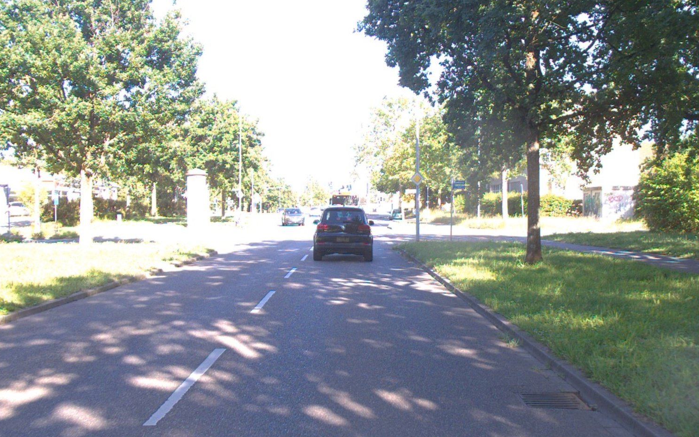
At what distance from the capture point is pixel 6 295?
13.1 m

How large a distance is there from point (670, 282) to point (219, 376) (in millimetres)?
10093

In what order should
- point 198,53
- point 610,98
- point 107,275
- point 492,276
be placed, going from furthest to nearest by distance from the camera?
point 198,53, point 610,98, point 107,275, point 492,276

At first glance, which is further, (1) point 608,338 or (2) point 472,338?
(2) point 472,338

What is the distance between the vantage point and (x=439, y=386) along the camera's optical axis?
6704 mm

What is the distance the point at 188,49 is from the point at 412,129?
3587 cm

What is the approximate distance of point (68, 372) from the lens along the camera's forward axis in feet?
24.6

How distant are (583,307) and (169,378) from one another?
5.71 m

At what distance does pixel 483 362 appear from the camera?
7881mm

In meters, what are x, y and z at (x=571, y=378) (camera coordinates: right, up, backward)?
(2.10, -1.45, -7.12)

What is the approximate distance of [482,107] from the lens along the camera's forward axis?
18.5m

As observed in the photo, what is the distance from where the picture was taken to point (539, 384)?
687cm

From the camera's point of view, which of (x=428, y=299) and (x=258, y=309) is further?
(x=428, y=299)

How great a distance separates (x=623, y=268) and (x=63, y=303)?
1165cm

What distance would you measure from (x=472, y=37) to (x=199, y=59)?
1330cm

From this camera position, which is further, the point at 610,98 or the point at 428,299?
the point at 610,98

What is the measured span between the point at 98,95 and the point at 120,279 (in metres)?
11.7

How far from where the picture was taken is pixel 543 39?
1932 centimetres

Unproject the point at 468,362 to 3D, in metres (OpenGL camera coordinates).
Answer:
(1.24, -1.43, -7.86)

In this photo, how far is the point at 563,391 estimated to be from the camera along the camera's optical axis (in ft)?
21.7

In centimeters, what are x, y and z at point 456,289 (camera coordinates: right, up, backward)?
(210, -132, -1476)

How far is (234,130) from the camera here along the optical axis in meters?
60.1

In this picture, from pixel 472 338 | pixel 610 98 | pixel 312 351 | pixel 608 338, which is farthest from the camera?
pixel 610 98
